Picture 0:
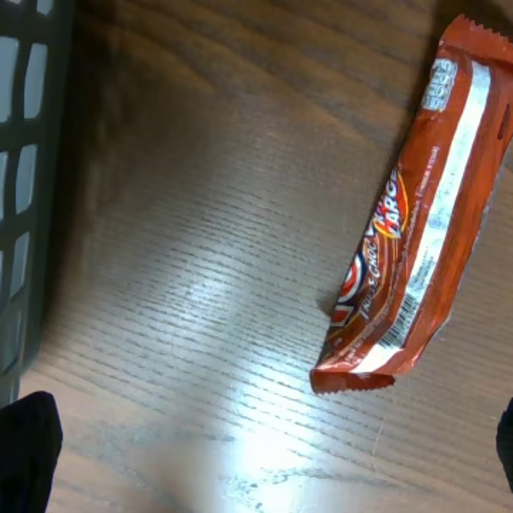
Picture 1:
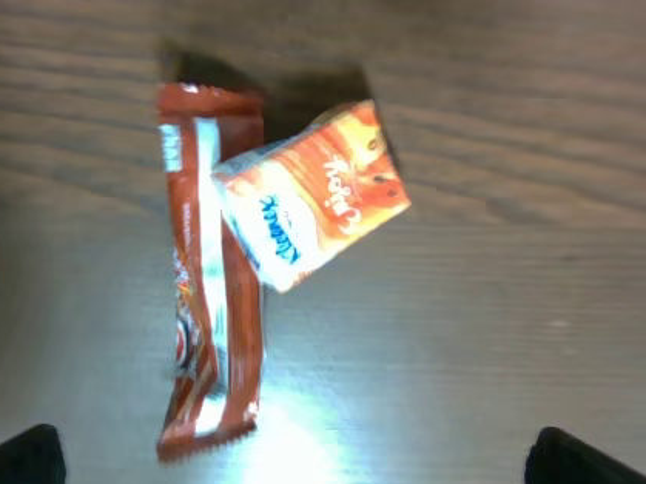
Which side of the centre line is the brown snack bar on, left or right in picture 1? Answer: left
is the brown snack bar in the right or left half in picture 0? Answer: right
